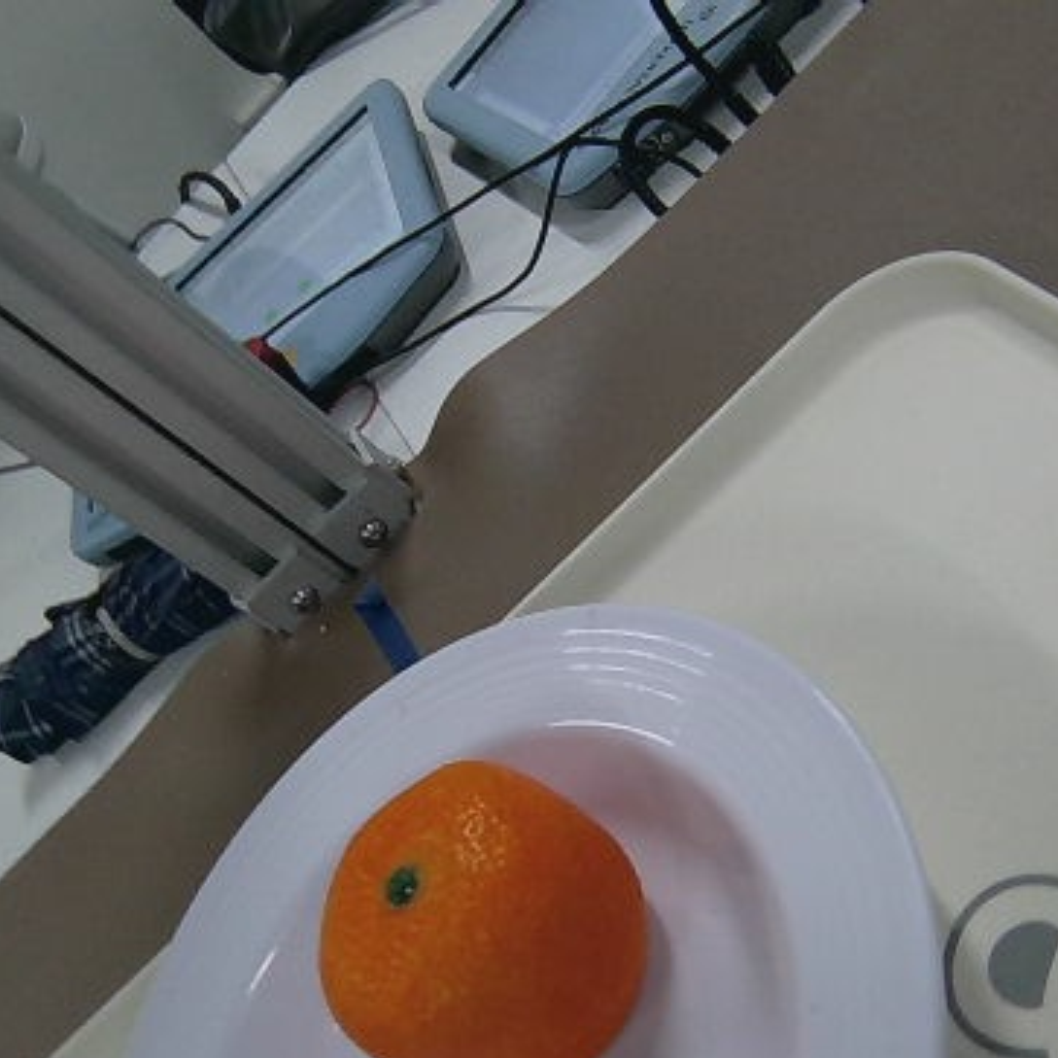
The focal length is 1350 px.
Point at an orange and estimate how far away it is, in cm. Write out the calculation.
Pixel: (482, 945)
Edge pixels: (342, 862), (631, 1007)
Apparent size = √((631 - 342)² + (1007 - 862)²) = 323 px
Real size ≈ 7.0 cm
Depth = focal length × real size / apparent size = 1350 × 7.0 / 323 = 29.3 cm
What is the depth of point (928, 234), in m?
0.366
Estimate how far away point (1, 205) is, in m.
0.350
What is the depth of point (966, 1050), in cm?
25.4
